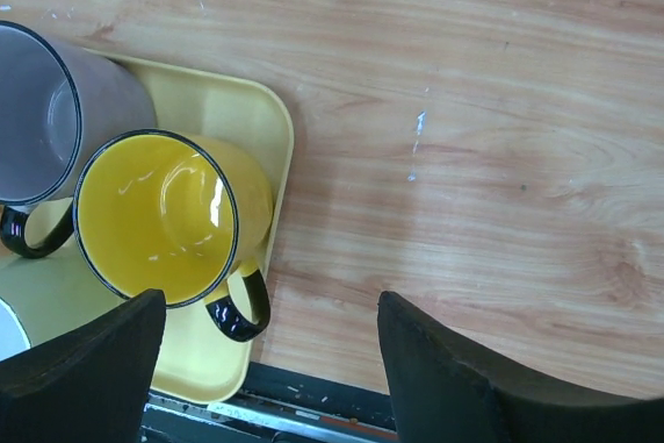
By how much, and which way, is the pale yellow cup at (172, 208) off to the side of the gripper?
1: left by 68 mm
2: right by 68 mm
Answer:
1
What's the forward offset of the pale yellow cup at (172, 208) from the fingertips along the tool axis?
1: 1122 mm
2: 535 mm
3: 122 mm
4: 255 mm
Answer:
3
